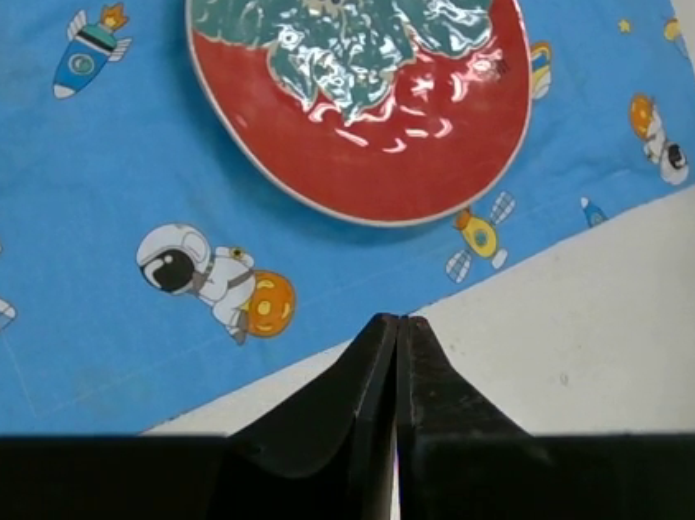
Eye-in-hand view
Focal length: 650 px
**Question:** How far in front of the end effector tip, along its axis, is the placemat at [56, 181]? (in mm)
**Answer:** 139 millimetres

**Question:** Side of the placemat at [56, 181] with respect to the end effector: left or right?
**Answer:** Left

